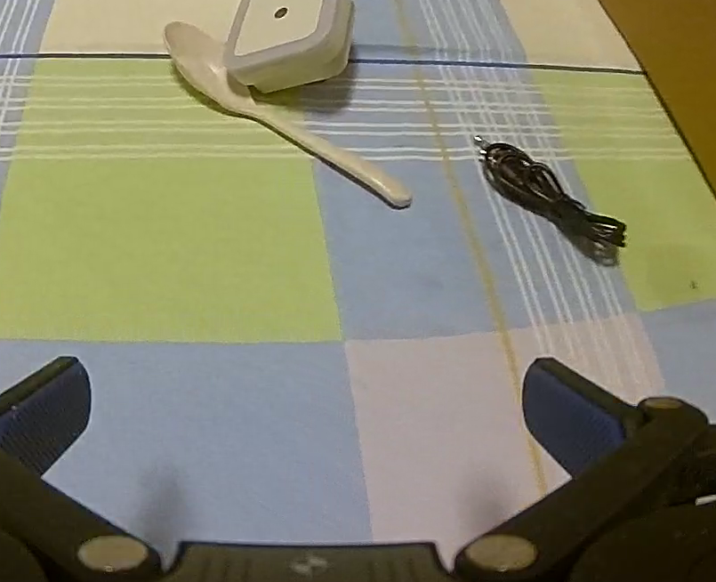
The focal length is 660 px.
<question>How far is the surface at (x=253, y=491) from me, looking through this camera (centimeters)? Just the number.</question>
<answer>22.8</answer>
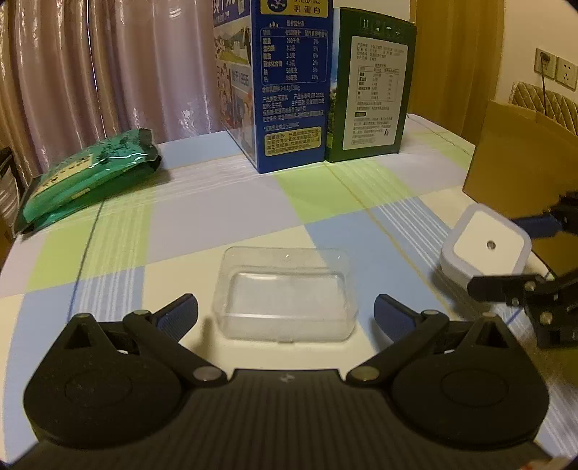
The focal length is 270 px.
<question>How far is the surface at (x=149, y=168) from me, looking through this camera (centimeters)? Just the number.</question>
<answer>29.4</answer>
